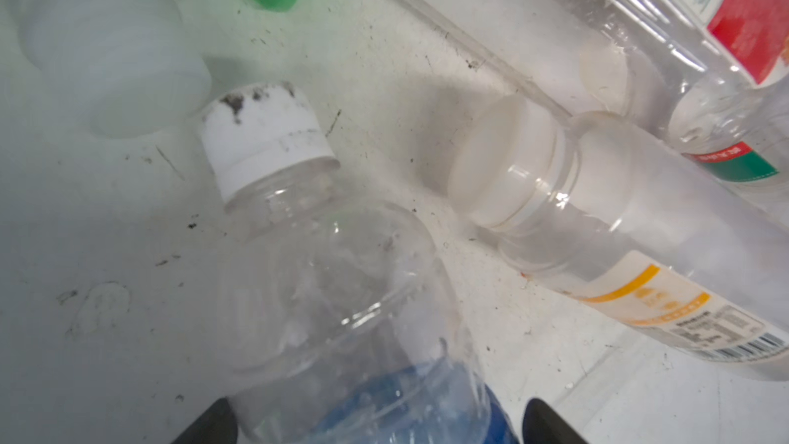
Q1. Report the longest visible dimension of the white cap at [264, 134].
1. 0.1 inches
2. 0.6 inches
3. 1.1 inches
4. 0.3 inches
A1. 3

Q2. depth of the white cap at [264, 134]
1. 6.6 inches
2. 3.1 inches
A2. 2

